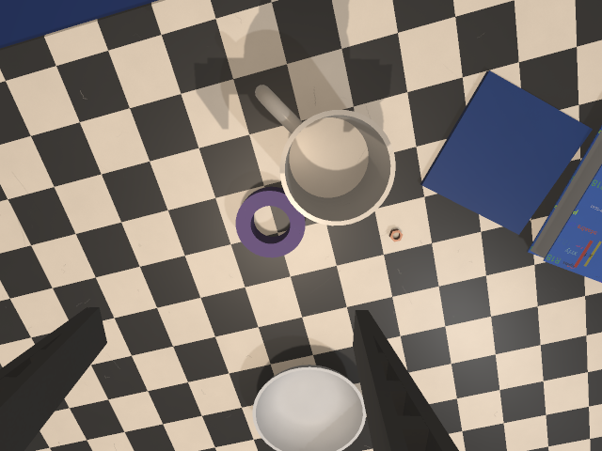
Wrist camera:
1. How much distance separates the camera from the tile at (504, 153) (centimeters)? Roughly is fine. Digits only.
28
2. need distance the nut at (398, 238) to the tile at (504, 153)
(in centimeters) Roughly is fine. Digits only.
11
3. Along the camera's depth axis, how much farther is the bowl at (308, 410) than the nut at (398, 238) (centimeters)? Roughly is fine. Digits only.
5
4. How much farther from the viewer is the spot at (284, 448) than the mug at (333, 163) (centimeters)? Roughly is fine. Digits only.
6
